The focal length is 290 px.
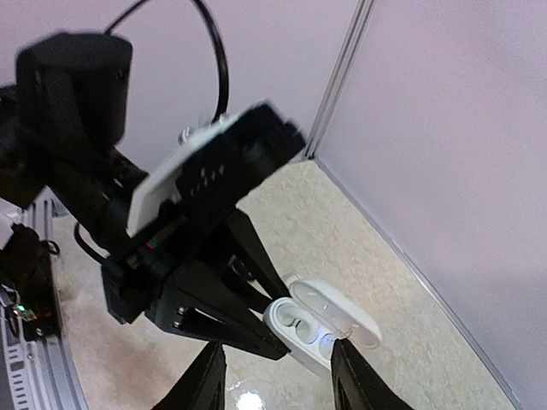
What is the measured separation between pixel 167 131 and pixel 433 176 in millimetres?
584

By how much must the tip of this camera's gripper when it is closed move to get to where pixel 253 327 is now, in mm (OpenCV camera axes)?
(-12, 12, 50)

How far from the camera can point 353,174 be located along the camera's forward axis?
77.7cm

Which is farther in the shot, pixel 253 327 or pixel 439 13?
pixel 439 13

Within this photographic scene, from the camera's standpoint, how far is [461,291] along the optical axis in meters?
0.559

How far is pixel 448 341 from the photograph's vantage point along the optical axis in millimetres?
511

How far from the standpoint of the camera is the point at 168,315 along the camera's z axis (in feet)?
0.480

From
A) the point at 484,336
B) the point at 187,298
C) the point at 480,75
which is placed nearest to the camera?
the point at 187,298

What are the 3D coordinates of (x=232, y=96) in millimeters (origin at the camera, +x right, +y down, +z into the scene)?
(-94, -236, 607)

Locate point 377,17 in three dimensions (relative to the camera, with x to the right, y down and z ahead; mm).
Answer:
(247, -448, 573)

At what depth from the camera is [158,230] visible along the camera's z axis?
14.2cm

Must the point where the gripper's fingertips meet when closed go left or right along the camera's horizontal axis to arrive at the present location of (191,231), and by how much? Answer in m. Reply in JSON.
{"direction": "left", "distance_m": 0.045}

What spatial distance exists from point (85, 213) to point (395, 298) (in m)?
0.592

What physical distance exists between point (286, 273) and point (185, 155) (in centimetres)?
47.5

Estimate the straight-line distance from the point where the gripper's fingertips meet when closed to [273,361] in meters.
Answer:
0.389

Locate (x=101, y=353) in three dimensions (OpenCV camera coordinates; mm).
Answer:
(-269, 232, 356)

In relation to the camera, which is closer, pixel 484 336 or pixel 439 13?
pixel 439 13

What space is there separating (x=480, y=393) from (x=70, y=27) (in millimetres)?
1033

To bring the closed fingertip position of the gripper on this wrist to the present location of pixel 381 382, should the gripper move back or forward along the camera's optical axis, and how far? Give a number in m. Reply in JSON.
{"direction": "back", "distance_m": 0.030}

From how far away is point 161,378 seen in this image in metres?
0.360

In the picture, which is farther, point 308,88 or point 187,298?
point 308,88

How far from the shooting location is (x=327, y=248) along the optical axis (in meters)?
0.626

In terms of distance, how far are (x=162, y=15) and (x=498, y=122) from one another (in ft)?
2.087

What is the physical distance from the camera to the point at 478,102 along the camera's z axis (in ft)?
1.469

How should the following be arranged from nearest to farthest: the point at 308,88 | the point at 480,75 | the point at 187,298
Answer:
the point at 187,298 → the point at 480,75 → the point at 308,88

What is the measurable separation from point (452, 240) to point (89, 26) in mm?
814

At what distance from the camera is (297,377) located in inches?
16.24
